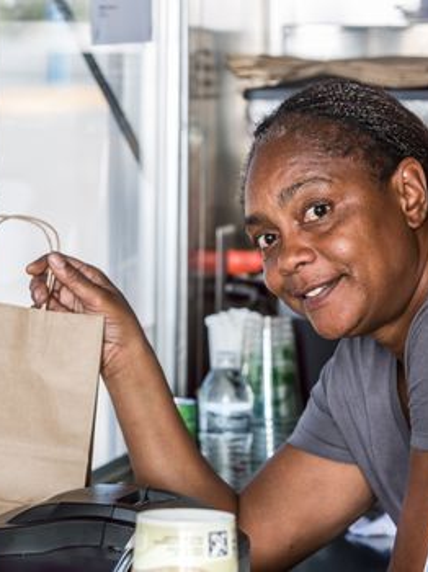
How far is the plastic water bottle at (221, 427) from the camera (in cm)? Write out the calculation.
Edge pixels: (229, 351), (229, 484)
Physical size ≈ 18.5 cm
Size in the image = 484 - 351 = 133 px
Focal length ≈ 2190 px
Depth = focal length * physical size / size in the image = 2190 * 18.5 / 133 = 304.6 cm
